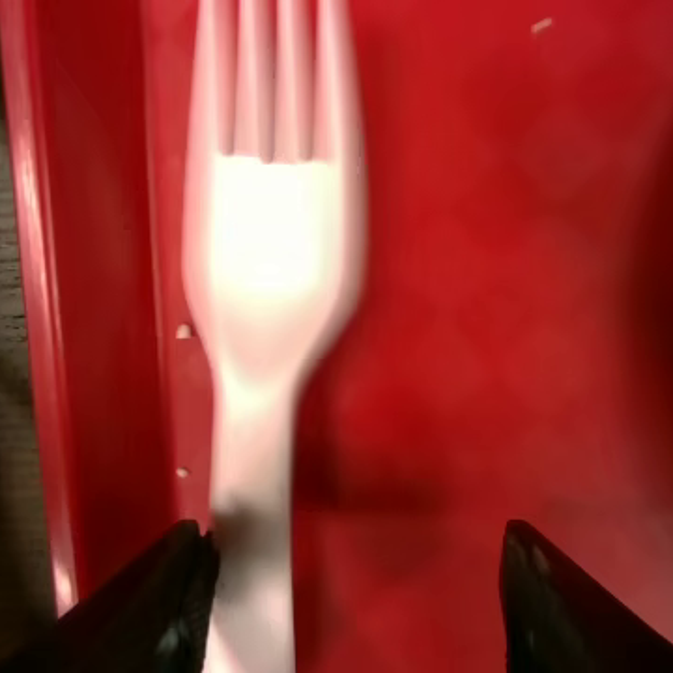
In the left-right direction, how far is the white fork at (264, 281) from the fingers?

1.4 centimeters left

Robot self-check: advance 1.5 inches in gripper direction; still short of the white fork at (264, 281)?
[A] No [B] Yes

[A] No

